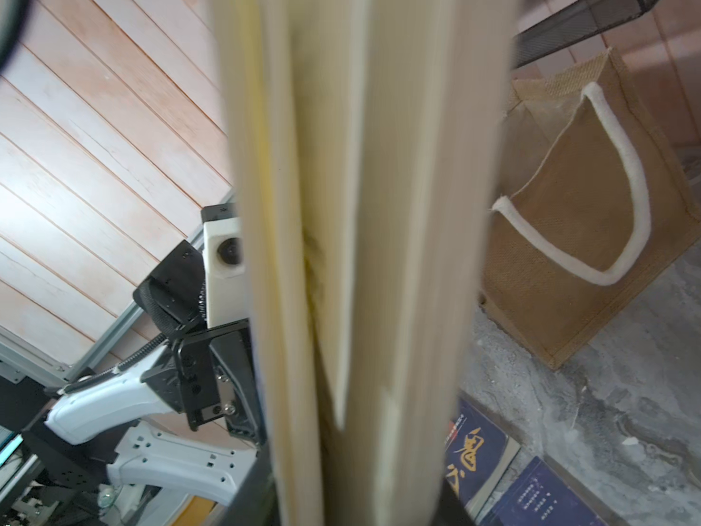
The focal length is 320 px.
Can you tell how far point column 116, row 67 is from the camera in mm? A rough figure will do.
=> 588 mm.
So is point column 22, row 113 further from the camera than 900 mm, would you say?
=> No.
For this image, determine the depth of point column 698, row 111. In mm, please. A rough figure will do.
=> 454 mm.
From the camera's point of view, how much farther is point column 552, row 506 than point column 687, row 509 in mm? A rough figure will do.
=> 51 mm.
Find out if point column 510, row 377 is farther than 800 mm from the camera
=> No.
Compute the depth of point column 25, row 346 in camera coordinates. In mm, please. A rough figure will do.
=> 636 mm.
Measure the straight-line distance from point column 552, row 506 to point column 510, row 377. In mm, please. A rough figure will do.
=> 151 mm.
